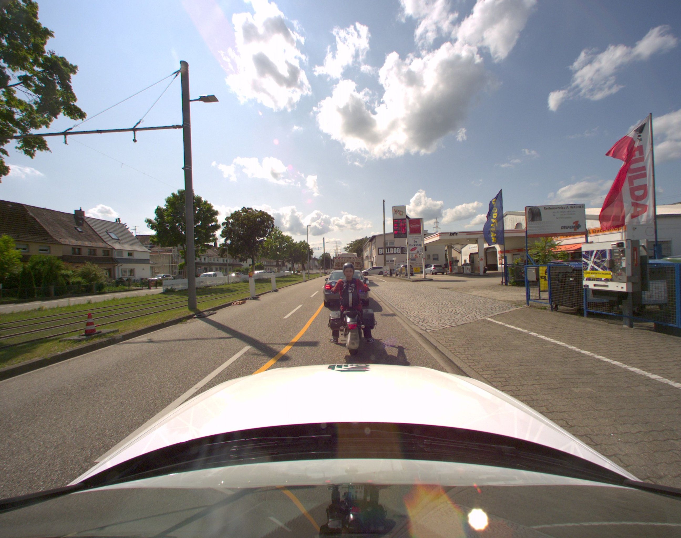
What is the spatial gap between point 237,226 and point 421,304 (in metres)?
36.2

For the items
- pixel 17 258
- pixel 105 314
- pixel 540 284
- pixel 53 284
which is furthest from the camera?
pixel 17 258

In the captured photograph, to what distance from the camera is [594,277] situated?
566 centimetres

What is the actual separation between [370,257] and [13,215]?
184 feet

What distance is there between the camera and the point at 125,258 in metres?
38.5

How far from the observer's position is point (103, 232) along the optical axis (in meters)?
37.8

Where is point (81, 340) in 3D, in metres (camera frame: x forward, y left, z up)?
(5.85, 6.05, -1.66)

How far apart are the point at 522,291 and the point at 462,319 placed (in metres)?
8.18

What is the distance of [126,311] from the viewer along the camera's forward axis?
11446 millimetres

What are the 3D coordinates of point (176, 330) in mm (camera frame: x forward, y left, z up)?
(7153, 4723, -1737)

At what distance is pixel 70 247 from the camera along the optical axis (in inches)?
1215

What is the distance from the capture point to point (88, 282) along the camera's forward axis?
23.7 metres

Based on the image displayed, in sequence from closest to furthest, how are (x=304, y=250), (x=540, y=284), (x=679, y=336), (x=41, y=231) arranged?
(x=679, y=336)
(x=540, y=284)
(x=41, y=231)
(x=304, y=250)

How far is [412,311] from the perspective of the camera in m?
8.54

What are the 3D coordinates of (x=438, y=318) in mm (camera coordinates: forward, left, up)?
(7203, -2626, -1426)

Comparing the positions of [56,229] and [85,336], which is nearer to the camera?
[85,336]

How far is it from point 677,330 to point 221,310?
12.9 meters

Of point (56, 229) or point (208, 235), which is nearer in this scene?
point (208, 235)

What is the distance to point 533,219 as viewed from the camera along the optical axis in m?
8.20

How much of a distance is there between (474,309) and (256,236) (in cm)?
3605

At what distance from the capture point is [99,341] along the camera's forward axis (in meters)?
5.81

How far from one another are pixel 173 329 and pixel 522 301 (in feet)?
37.6

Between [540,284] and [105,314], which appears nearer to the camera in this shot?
[540,284]
